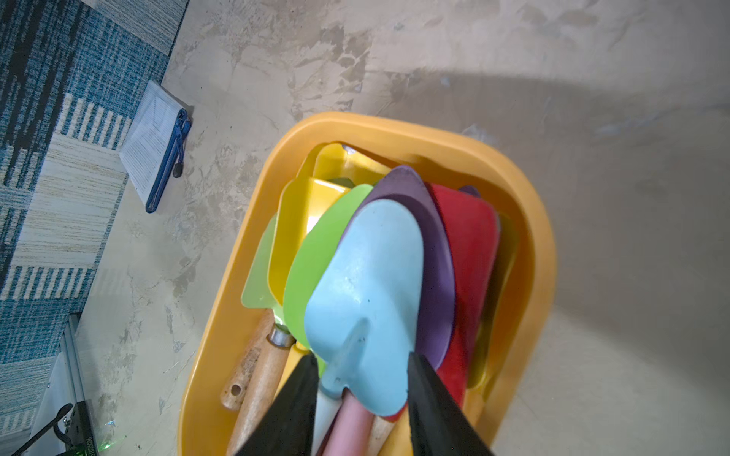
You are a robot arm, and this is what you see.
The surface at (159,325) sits 36 cm from the camera.
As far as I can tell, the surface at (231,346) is 19 cm from the camera.
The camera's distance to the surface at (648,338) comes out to 12 cm.
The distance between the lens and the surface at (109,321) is 45 cm.
